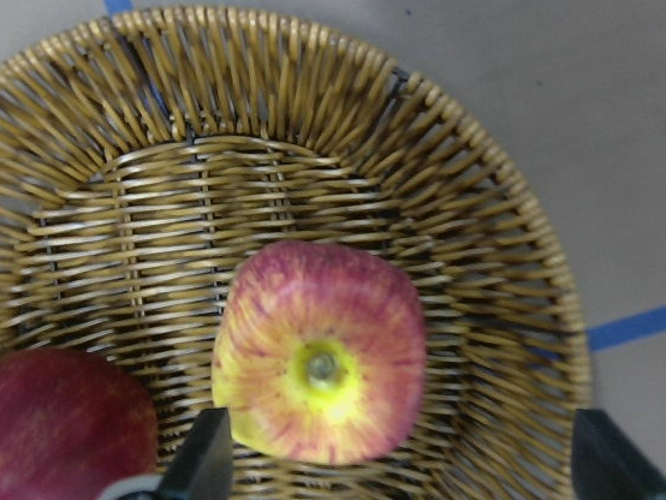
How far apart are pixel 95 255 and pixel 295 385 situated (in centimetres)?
11.4

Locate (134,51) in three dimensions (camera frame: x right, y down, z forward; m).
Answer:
(-0.070, -0.070, 0.199)

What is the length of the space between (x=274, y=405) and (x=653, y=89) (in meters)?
0.185

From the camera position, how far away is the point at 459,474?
0.236 metres

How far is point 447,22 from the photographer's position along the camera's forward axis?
0.704ft

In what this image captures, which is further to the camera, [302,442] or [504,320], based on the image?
[504,320]

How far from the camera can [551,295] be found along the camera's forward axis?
194 mm

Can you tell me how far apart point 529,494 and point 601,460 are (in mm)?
104

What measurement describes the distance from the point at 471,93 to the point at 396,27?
0.129 ft

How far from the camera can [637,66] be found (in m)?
0.212

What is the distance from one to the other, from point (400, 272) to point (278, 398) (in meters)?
0.057

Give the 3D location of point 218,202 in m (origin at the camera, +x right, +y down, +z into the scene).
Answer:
(-0.047, -0.020, 0.234)

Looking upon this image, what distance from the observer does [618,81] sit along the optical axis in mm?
214

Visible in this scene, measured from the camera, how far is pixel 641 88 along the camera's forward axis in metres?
0.214

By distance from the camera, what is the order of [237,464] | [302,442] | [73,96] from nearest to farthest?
[302,442] → [73,96] → [237,464]

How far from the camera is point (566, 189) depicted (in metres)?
0.223

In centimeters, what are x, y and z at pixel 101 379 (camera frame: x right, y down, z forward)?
(-8.6, 4.8, 21.2)

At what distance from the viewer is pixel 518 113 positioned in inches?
8.62

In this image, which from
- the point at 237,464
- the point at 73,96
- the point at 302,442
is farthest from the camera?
the point at 237,464

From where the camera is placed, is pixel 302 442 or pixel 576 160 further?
pixel 576 160

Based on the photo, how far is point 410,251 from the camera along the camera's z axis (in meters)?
0.228

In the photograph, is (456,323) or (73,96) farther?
(456,323)

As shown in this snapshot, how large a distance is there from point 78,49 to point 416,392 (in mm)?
162
